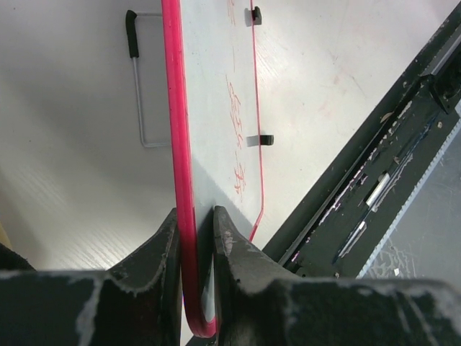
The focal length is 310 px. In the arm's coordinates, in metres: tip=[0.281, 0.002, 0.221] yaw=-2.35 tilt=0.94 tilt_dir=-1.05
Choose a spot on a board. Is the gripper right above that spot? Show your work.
Board: pixel (209, 28)
Where the gripper would land: (134, 192)
Error right in the image ≈ 0.006 m
Error up in the image ≈ 0.090 m
Image right, in the arm's axes = (cos(yaw), sin(yaw)) = (cos(-2.35), sin(-2.35)) = (-0.703, -0.711)
Image up, in the arm's axes = (-sin(yaw), cos(yaw)) = (0.711, -0.703)
Move = error right · image right + error up · image up = 0.006 · (-0.703, -0.711) + 0.090 · (0.711, -0.703) = (0.060, -0.068) m
Goal = tip + move = (0.281, 0.002) + (0.060, -0.068) = (0.341, -0.066) m
Length of the move = √(0.060² + (-0.068)²) = 0.091 m
Lined up (within 0.02 m)? 0.091 ≥ 0.02, so no
